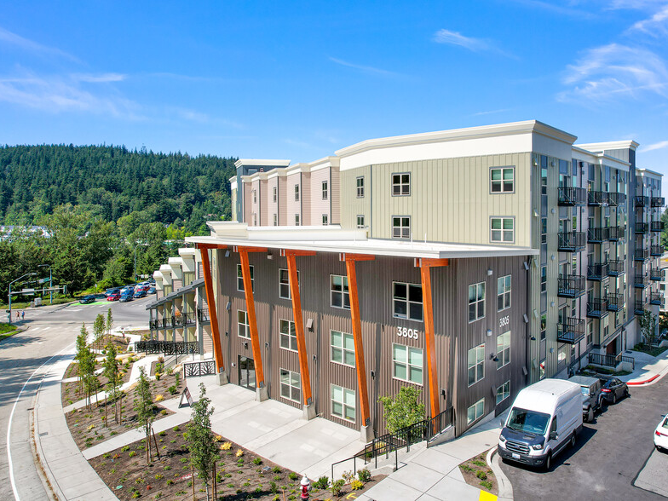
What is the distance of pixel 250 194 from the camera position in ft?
177

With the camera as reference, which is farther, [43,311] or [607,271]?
[43,311]

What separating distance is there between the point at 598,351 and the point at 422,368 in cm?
2054

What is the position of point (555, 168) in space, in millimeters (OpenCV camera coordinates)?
(12696, -4705, 25162)

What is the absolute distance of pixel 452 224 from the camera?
84.3 ft

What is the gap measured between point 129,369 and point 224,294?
49.0ft

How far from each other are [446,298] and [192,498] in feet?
41.2

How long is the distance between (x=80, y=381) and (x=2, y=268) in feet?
202

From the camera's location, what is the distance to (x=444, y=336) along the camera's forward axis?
1868 centimetres

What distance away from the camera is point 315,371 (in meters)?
23.7

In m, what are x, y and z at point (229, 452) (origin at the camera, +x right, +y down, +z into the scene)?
(-4.79, 9.25, 20.42)

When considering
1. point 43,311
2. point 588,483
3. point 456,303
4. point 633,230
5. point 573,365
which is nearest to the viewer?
point 588,483

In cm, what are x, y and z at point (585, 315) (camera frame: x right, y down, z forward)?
(1770, 458, 3090)

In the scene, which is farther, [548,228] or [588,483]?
[548,228]

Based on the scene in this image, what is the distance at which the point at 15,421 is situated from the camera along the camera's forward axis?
2839 centimetres

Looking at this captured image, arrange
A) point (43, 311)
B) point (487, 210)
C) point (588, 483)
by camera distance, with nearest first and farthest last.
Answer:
point (588, 483)
point (487, 210)
point (43, 311)

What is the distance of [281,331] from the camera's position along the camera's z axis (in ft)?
83.6

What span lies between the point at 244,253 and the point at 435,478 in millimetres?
15581

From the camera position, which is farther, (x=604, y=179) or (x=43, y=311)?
(x=43, y=311)

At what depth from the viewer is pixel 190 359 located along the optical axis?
36393 mm

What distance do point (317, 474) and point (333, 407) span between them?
5.28m

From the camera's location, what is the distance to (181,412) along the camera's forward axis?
1010 inches

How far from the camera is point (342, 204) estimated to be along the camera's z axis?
33.1 m
